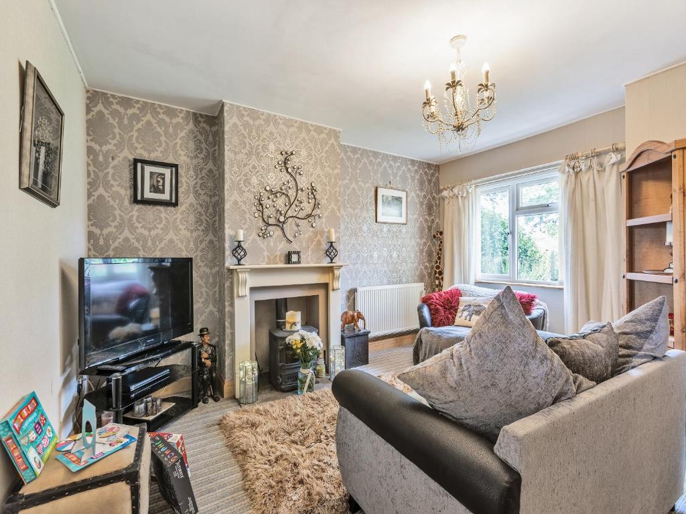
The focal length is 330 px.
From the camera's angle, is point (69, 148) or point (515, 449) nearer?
point (515, 449)

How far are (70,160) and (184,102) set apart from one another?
1.15m

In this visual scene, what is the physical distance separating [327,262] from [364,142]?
1.63 meters

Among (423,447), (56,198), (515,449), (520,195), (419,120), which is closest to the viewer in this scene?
(515,449)

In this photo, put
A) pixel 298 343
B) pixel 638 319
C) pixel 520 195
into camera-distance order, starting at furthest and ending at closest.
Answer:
pixel 520 195 > pixel 298 343 > pixel 638 319

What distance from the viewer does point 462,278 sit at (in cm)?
454

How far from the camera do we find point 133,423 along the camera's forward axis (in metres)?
2.30

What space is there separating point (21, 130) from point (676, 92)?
395 cm

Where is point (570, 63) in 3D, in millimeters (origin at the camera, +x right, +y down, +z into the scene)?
(1646, -1399, 2361)

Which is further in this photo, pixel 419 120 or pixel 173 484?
pixel 419 120

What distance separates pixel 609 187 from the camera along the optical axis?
3.10 metres

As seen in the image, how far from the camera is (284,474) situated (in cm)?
182

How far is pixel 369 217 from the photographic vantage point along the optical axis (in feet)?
14.2

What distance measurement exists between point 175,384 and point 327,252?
192 cm

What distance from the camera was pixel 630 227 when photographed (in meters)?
2.63

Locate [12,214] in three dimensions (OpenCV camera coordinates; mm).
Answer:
(-1242, -160, 1226)

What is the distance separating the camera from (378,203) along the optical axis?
14.3ft

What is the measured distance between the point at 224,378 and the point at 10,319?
77.4 inches

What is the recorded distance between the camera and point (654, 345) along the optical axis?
141 cm

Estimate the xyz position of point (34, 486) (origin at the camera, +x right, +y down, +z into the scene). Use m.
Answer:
(-1.01, 0.75, 1.07)

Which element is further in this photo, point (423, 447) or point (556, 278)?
point (556, 278)

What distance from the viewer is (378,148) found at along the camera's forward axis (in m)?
4.27

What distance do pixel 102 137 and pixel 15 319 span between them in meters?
2.07
